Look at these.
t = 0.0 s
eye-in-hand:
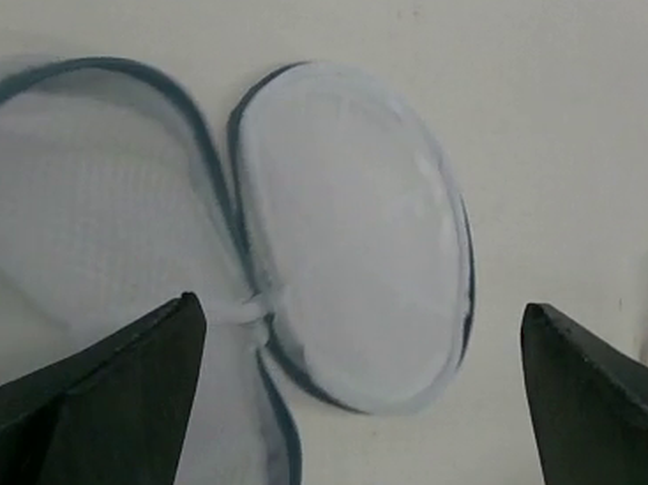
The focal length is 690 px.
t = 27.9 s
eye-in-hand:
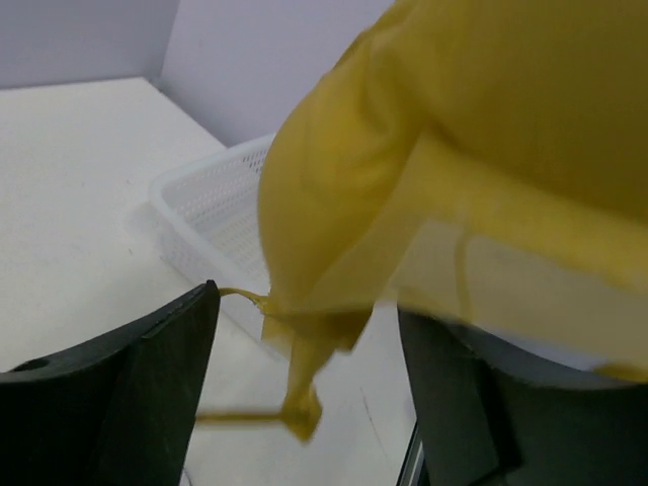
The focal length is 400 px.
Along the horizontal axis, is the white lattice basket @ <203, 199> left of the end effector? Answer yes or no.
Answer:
yes
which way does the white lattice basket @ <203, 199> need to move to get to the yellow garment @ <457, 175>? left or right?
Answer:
right
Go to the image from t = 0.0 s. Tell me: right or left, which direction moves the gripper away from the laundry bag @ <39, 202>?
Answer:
right
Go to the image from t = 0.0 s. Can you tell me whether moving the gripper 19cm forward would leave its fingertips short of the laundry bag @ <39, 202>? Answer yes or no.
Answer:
no
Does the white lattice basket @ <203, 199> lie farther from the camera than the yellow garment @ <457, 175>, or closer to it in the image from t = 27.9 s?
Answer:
farther
